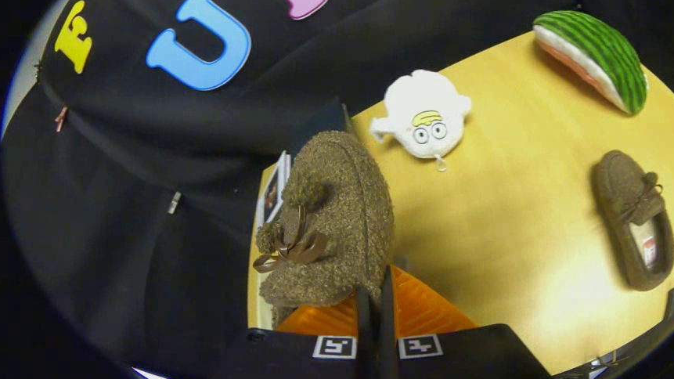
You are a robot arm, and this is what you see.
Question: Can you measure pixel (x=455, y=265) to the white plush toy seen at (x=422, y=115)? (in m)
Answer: 0.293 m

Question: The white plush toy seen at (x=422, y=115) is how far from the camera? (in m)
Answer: 0.406 m

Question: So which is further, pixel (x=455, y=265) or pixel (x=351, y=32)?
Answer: pixel (x=351, y=32)

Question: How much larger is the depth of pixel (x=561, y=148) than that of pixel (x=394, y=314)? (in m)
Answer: 0.199 m

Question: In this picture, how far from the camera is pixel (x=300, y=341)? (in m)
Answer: 0.073 m

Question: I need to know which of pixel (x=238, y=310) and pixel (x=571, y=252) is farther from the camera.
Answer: pixel (x=238, y=310)

